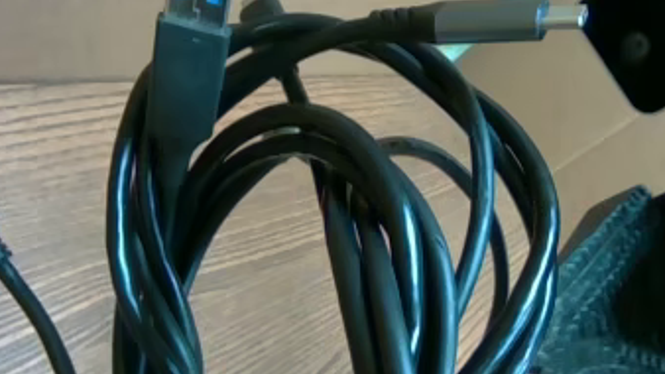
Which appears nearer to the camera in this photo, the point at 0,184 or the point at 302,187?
the point at 0,184

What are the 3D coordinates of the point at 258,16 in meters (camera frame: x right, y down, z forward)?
(-0.015, -0.035, 0.140)

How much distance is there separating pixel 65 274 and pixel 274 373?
144 millimetres

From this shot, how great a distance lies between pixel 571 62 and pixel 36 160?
26.23 inches

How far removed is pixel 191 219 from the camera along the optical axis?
0.463ft

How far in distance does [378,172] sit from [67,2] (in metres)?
0.356

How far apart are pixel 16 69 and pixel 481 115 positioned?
38.3cm

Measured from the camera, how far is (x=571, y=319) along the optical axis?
0.137 meters

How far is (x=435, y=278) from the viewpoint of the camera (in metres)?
0.101

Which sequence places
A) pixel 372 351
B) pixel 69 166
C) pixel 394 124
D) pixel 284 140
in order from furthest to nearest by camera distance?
pixel 394 124 → pixel 69 166 → pixel 284 140 → pixel 372 351

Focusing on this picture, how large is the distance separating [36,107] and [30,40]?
4.3cm

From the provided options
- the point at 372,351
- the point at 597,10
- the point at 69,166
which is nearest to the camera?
the point at 372,351

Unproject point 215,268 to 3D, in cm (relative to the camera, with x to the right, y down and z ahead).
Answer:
(-7.9, 5.7, 45.4)

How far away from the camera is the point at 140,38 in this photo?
0.474 meters

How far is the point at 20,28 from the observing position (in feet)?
1.317

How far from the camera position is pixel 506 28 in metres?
0.122

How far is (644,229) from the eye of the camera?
168 millimetres

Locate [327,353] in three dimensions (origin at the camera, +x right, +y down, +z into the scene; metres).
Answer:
(-0.003, 0.125, 0.475)

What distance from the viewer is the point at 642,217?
17.0 centimetres

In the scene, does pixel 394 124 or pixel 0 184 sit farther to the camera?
pixel 394 124

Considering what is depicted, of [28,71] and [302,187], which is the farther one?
[302,187]

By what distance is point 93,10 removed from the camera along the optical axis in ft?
1.393
